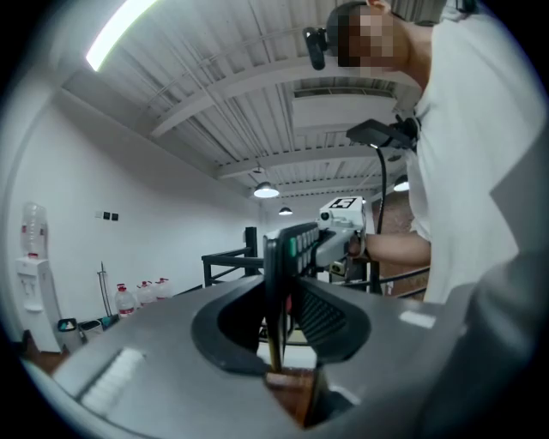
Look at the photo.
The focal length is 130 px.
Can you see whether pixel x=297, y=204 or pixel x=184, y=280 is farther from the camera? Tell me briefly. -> Pixel x=297, y=204, I'd say.
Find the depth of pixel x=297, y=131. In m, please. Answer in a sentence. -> It's about 1.69 m away.
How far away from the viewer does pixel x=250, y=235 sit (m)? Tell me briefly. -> Roughly 2.04 m from the viewpoint.
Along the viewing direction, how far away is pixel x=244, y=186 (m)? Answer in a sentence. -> Its depth is about 4.49 m.
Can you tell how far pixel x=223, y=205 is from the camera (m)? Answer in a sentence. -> Its depth is about 3.32 m.
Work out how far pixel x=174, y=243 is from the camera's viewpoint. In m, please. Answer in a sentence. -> It's 1.87 m away.
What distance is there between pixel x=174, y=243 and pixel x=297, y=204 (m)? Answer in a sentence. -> It comes to 4.53 m.
